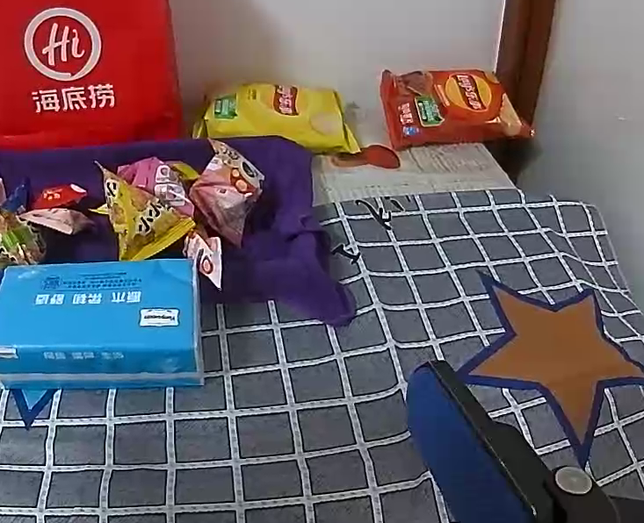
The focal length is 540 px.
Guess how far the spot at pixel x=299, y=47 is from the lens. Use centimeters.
66.9 cm

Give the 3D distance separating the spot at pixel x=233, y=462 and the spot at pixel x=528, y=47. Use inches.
25.8 in

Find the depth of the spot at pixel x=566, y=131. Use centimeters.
67.1 cm

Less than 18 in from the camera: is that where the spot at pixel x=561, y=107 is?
no

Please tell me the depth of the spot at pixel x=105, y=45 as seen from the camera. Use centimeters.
49.6 cm

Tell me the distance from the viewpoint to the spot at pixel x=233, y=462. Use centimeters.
34.5 cm

